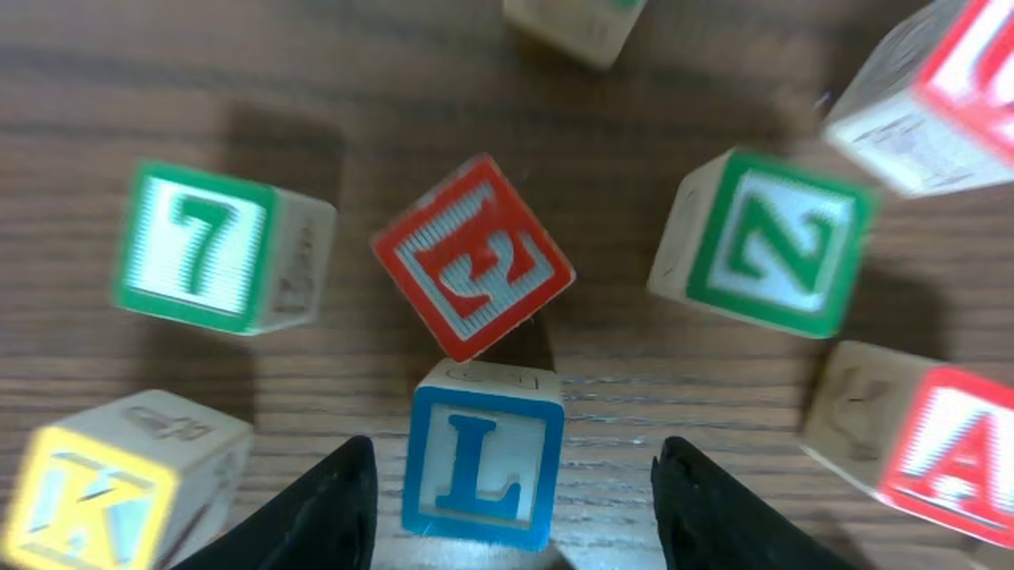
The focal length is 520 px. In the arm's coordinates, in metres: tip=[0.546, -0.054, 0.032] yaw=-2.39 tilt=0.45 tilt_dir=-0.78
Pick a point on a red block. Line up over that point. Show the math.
Red block: pixel (472, 260)
Spot straight below the gripper: (506, 460)
Offset right in the picture ≈ -0.007 m
Offset up in the picture ≈ 0.038 m
Picture right, in the arm's axes = (cos(yaw), sin(yaw)) = (cos(-2.39), sin(-2.39)) = (-0.731, -0.683)
Picture up, in the arm's axes = (-sin(yaw), cos(yaw)) = (0.683, -0.731)
Move = offset right · picture right + offset up · picture up = -0.007 · (-0.731, -0.683) + 0.038 · (0.683, -0.731) = (0.031, -0.023) m
Goal = tip + move = (0.546, -0.054) + (0.031, -0.023) = (0.577, -0.077) m
Distance to move = √(0.031² + (-0.023)²) = 0.039 m
Lined up before moving (within 0.02 m)? 0.039 ≥ 0.02, so no
